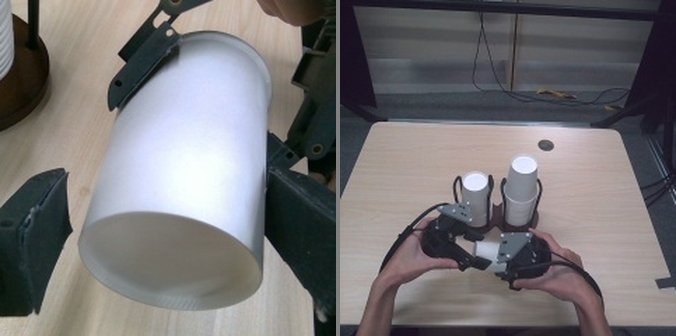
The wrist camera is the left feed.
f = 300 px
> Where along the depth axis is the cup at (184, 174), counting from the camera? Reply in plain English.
Along the camera's viewing axis, the cup at (184, 174) is 8.1 centimetres out.
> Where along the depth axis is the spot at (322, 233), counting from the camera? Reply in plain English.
Along the camera's viewing axis, the spot at (322, 233) is 7.1 centimetres out.
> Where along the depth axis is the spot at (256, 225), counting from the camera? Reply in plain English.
Along the camera's viewing axis, the spot at (256, 225) is 8.5 centimetres out.
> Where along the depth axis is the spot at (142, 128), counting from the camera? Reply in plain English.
Along the camera's viewing axis, the spot at (142, 128) is 9.7 centimetres out.
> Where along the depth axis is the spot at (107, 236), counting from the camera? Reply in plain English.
Along the camera's viewing axis, the spot at (107, 236) is 8.2 centimetres out.
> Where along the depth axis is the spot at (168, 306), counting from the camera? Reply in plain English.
Along the camera's viewing axis, the spot at (168, 306) is 10.3 centimetres out.
